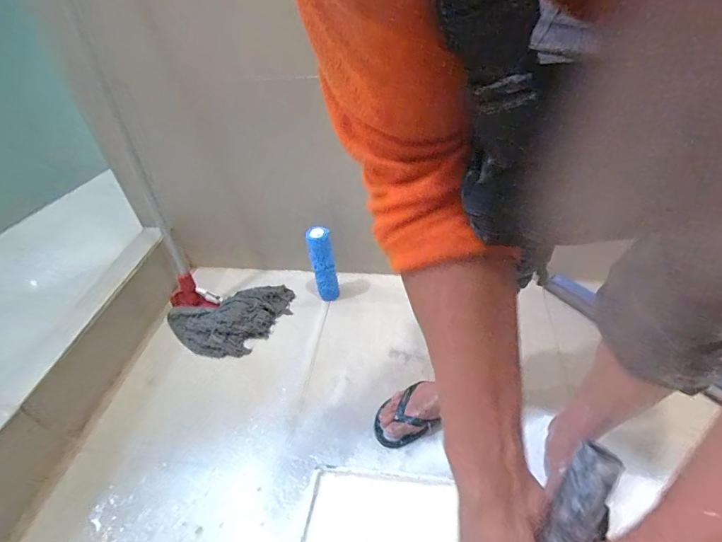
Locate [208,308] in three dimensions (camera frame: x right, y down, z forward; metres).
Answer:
(-0.432, 0.107, 1.120)

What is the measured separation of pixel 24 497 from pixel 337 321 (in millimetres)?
743

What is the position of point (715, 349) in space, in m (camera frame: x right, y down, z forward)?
(0.385, 0.086, 0.430)

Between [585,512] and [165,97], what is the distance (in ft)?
3.29

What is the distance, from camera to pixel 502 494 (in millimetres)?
263

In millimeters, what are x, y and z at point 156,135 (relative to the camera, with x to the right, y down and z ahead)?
(-462, -306, 896)

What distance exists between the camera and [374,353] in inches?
40.06

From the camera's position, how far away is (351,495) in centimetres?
73.0

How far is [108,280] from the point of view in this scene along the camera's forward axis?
124.5cm

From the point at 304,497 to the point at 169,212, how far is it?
0.72 meters

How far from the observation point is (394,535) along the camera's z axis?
2.255 ft

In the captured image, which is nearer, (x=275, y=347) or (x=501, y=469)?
(x=501, y=469)

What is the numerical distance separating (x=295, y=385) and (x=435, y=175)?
2.623 ft

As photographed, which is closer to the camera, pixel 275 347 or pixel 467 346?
pixel 467 346

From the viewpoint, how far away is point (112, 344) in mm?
1069

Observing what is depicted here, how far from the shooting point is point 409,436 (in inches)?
32.44

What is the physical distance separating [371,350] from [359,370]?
0.06 m

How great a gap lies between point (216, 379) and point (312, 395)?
0.817 feet

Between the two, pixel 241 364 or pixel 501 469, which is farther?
pixel 241 364

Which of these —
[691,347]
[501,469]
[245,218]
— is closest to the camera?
[501,469]

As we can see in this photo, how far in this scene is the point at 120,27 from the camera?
2.304 feet

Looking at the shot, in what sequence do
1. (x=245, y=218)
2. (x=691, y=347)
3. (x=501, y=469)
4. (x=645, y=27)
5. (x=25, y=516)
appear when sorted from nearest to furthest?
(x=645, y=27) → (x=501, y=469) → (x=691, y=347) → (x=25, y=516) → (x=245, y=218)

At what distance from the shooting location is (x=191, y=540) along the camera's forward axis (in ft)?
2.39
